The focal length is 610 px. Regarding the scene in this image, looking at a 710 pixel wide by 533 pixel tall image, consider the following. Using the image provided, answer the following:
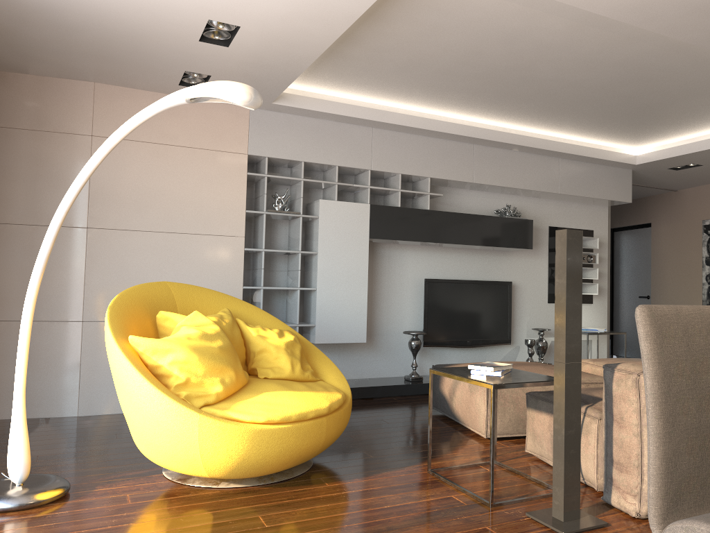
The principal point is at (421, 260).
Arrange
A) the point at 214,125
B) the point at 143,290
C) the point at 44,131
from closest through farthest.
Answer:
the point at 143,290
the point at 44,131
the point at 214,125

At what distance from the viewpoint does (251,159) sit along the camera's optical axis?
534cm

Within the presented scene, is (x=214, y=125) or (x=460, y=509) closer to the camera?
(x=460, y=509)

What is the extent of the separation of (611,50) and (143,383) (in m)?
3.60

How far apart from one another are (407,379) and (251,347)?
2.54m

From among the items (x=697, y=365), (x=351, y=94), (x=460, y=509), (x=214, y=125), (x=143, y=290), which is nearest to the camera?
(x=697, y=365)

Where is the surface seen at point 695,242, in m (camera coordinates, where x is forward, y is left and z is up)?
(8.37, -3.75, 0.25)

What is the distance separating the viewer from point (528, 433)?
3644mm

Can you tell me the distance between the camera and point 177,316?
3.33 m

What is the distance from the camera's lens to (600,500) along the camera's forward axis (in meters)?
2.94

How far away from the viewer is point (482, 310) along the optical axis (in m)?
6.53

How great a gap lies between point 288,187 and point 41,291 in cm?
216

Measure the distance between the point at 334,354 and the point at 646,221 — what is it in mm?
5694

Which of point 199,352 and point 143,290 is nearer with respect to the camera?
point 199,352

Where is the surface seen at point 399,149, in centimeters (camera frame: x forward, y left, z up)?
(584, 22, 106)

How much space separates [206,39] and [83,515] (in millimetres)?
2748

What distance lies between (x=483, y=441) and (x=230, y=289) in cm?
243

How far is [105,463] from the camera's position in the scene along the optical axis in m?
3.35

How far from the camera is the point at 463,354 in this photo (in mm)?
6559

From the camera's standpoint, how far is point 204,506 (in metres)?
2.73

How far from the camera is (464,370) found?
329 cm

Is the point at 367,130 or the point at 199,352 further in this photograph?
the point at 367,130

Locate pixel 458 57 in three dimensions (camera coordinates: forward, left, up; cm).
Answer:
(446, -27, 148)
